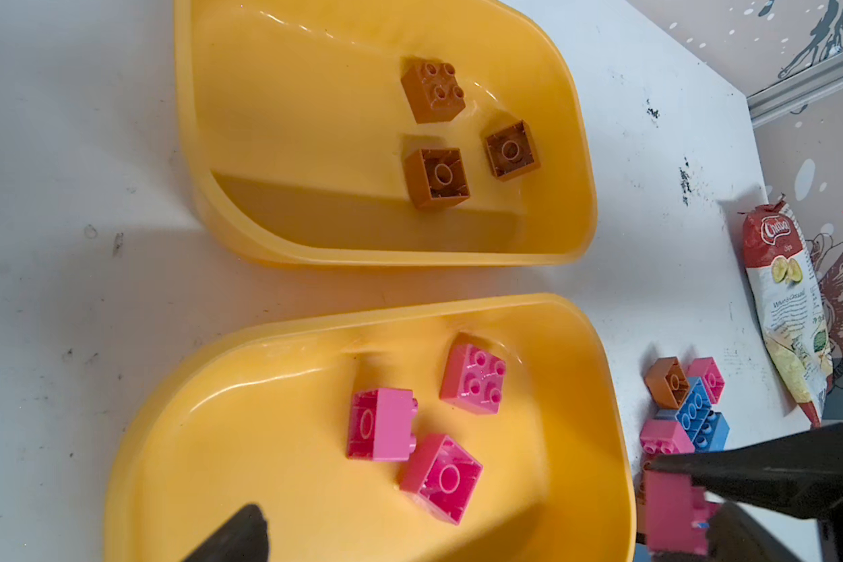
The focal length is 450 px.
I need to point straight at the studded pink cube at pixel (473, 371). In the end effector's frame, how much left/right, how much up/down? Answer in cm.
left by 0.7 cm and down by 8.7 cm
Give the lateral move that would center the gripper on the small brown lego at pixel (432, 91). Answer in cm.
left by 3.4 cm
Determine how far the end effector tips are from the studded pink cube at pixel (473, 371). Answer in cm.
17.7 cm
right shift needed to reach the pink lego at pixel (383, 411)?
nope
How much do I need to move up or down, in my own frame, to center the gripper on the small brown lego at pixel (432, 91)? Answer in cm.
up by 4.9 cm
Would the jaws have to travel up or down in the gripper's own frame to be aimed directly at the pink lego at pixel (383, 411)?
down
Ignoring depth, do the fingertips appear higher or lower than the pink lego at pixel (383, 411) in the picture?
lower
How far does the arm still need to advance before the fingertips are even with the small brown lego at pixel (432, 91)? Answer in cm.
25.1 cm
